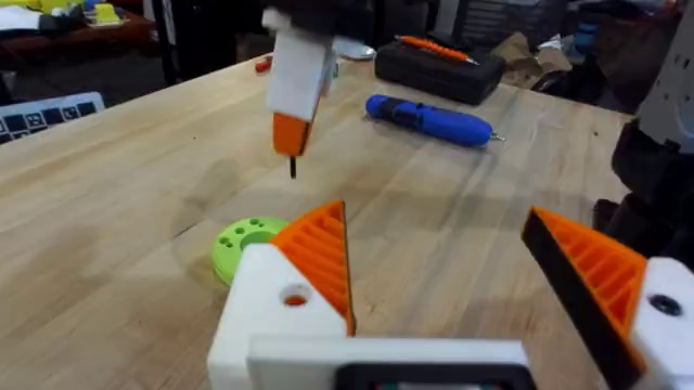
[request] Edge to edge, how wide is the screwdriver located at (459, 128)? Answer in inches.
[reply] Close to 1.6 inches.
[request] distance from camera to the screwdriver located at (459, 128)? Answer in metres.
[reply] 0.602 metres or so.
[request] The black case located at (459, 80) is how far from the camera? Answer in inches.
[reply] Approximately 29.2 inches.
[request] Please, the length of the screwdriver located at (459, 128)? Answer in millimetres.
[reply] Maybe 235 millimetres.
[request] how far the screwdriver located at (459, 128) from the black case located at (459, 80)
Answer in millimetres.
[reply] Around 186 millimetres, point to point.
